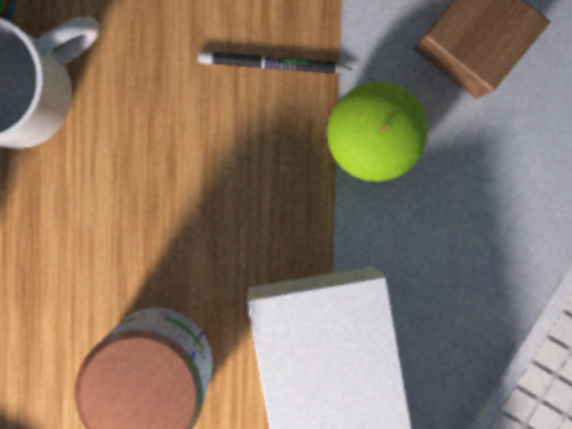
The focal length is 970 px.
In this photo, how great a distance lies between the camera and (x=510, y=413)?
0.642 meters

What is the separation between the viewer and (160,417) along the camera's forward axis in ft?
1.776

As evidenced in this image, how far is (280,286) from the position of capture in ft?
2.045

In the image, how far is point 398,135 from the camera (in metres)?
0.594

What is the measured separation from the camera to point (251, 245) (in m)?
0.650

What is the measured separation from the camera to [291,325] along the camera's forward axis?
1.893 ft
